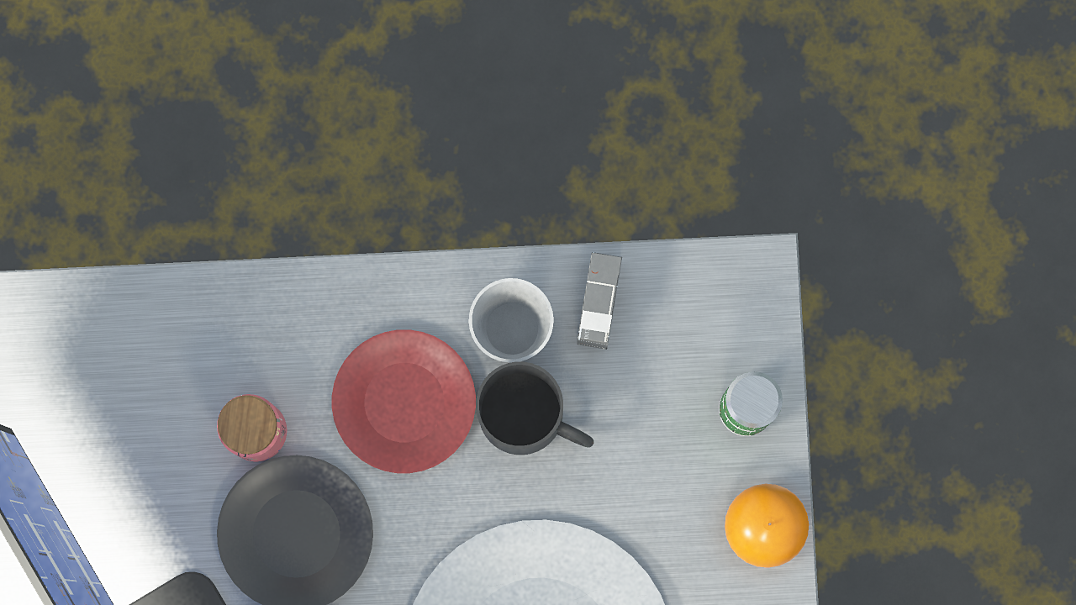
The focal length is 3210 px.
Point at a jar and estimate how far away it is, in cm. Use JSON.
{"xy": [251, 428], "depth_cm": 303.3}
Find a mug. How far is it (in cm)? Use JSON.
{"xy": [524, 409], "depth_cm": 313.4}
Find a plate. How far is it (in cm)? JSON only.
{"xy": [295, 532], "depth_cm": 312.3}
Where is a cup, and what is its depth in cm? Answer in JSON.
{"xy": [511, 320], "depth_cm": 314.3}
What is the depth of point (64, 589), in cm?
273.9
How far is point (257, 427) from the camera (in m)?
3.03
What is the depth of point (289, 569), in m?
3.12
